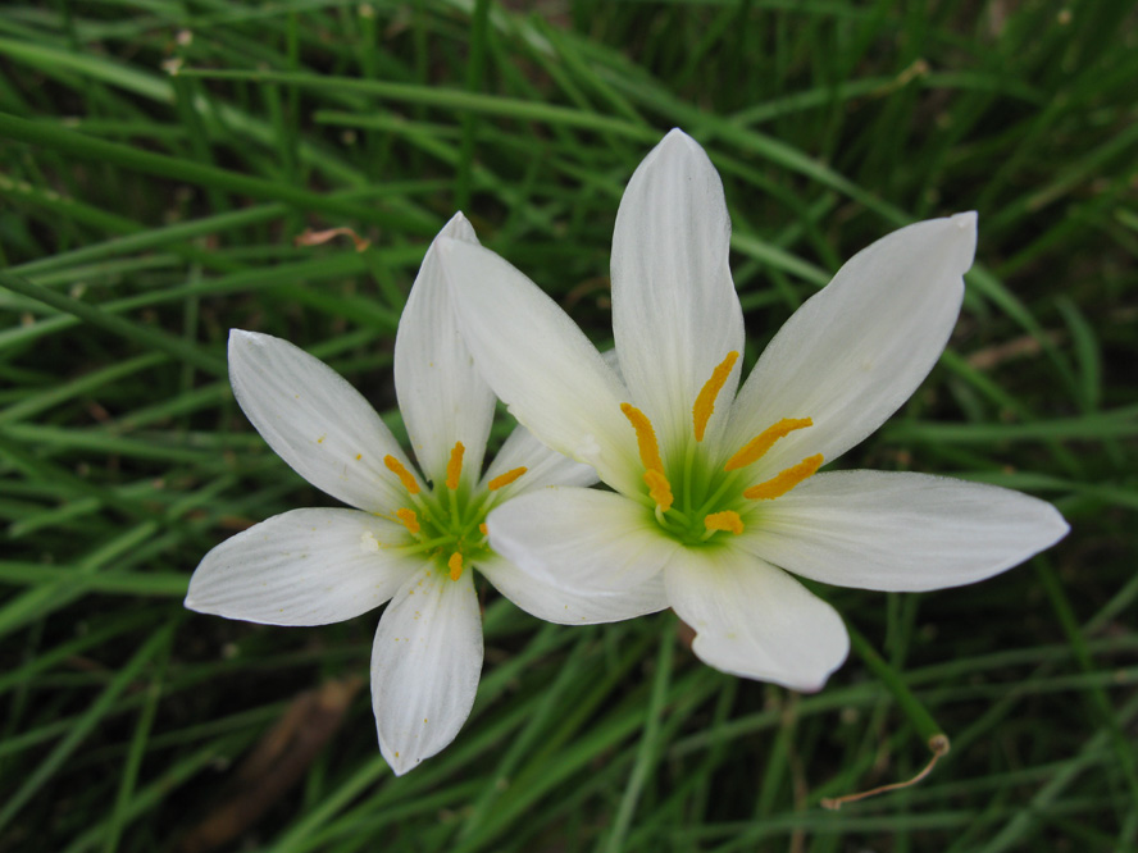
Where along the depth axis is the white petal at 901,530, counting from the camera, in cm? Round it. 11 cm.
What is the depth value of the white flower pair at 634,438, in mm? 120 mm.
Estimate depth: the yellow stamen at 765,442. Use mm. 117 mm.
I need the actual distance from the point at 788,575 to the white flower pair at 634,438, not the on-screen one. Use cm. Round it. 2 cm.
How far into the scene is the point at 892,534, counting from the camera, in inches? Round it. 4 in.
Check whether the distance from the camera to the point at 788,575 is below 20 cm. Yes.
